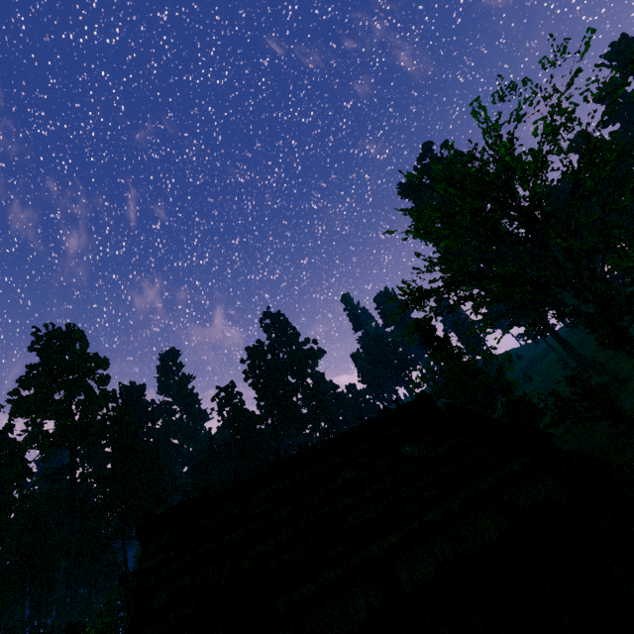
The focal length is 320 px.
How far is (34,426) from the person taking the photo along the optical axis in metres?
51.2

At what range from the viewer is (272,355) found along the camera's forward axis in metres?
76.8

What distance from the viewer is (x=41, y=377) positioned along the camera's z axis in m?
54.0

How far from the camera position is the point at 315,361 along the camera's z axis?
7781 centimetres

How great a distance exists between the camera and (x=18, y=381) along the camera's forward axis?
5491 centimetres

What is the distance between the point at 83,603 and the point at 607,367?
116176 millimetres

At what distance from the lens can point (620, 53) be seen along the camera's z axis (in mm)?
77938

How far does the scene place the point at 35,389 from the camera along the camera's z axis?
53.1 meters

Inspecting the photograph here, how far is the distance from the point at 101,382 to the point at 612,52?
454 ft

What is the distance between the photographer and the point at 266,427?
69.2m

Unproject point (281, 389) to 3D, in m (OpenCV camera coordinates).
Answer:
(-7.67, 15.88, 69.12)

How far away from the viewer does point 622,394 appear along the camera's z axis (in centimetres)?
4525

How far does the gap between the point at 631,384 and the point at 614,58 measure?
279 ft

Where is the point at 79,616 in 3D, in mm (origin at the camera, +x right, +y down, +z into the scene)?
(-49818, 62922, 66562)

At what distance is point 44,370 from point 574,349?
9557 cm

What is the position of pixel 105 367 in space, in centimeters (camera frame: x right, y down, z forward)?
(-4126, 976, 6184)
